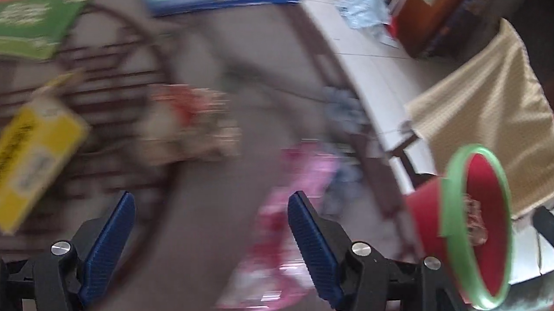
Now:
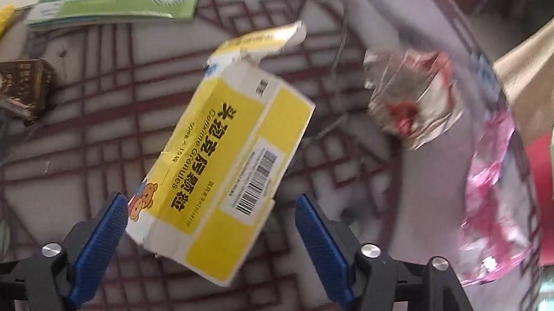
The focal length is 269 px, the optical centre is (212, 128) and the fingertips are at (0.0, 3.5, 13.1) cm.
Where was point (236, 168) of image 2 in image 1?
[25, 164]
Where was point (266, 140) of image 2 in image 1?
[47, 149]
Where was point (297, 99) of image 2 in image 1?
[73, 124]
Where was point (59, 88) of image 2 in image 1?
out of view
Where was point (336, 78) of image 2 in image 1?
[134, 109]
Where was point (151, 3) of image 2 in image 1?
[27, 47]
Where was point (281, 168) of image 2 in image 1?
[51, 167]
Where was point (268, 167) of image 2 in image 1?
[43, 165]
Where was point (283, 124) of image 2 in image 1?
[59, 139]
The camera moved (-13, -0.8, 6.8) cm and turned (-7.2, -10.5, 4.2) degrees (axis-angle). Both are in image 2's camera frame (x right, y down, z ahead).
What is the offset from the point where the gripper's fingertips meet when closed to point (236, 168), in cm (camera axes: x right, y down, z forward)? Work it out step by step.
In image 1: (25, 164)
Lens distortion: too large to triangulate
Depth by eye: about 13.9 cm
Right of the camera = (x - centre x) * depth / focal length = (236 - 212) * 13.9 / 269 = 1.2 cm
Down from the camera = (y - centre y) * depth / focal length = (168 - 128) * 13.9 / 269 = 2.1 cm
From the fingertips = (right, down, depth) - fingertips = (1.2, 2.1, 13.9) - (0.0, 3.5, 13.1) = (1.2, -1.4, 0.8) cm
Between the fingers? maybe
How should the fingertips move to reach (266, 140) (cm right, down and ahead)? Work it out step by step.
In image 1: (47, 149)
Lens distortion: too large to triangulate
Depth by eye: about 14.5 cm
Right of the camera = (x - centre x) * depth / focal length = (266 - 212) * 14.5 / 269 = 2.9 cm
Down from the camera = (y - centre y) * depth / focal length = (140 - 128) * 14.5 / 269 = 0.6 cm
From the fingertips = (right, down, depth) - fingertips = (2.9, 0.6, 14.5) - (0.0, 3.5, 13.1) = (2.9, -2.9, 1.4) cm
Between the fingers? no
